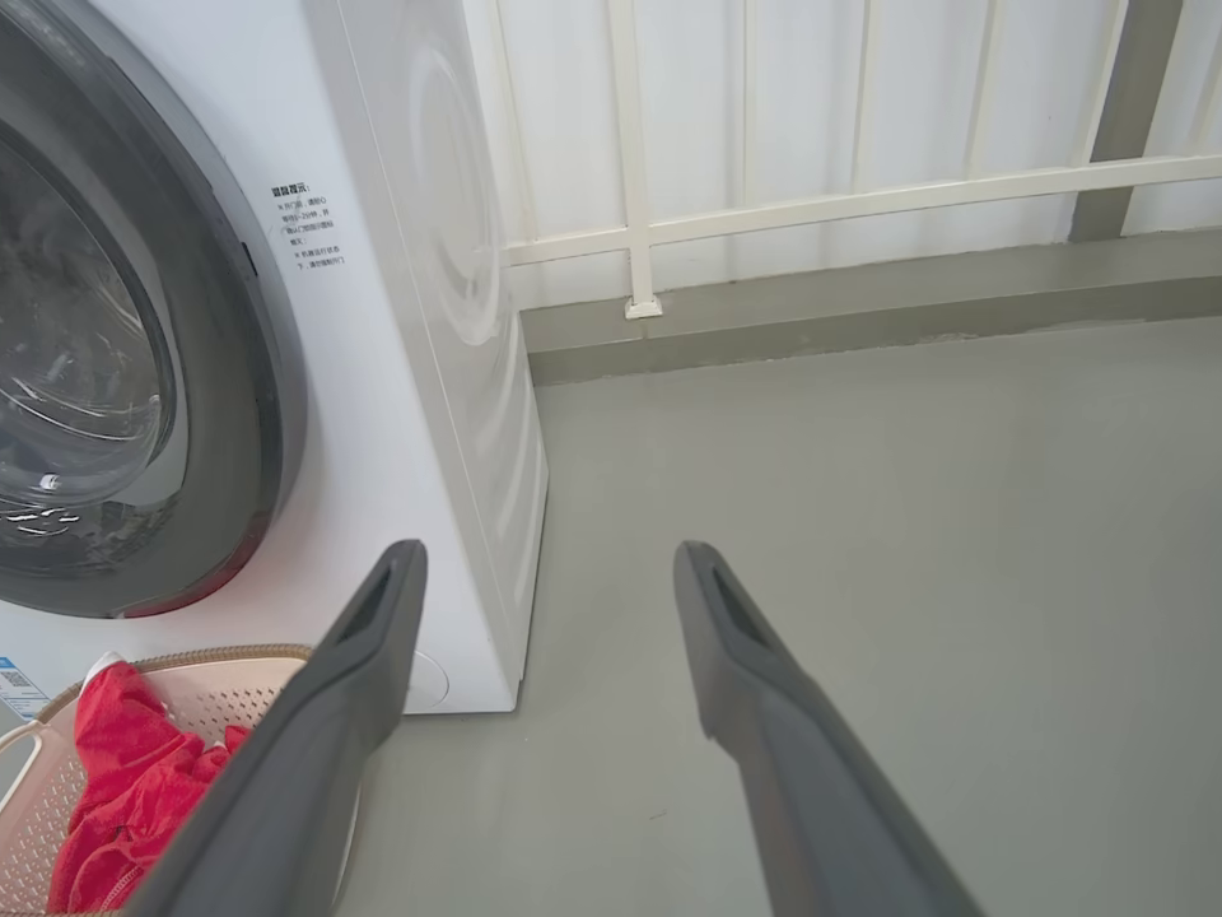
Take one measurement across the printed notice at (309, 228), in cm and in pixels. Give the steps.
Actual span ≈ 4.5 cm
Endpoints: (296, 182), (321, 267)
Span in pixels = √((321 - 296)² + (267 - 182)²) = 89 px
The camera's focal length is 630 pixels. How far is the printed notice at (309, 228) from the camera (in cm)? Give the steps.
Distance = focal length × actual span / span in pixels = 630 × 4.5 / 89 = 31.9 cm
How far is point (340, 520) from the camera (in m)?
0.45
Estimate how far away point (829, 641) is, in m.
0.58
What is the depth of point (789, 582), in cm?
65.0
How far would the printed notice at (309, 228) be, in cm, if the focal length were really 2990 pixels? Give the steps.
Distance = focal length × actual span / span in pixels = 2990 × 4.5 / 89 = 151.2 cm
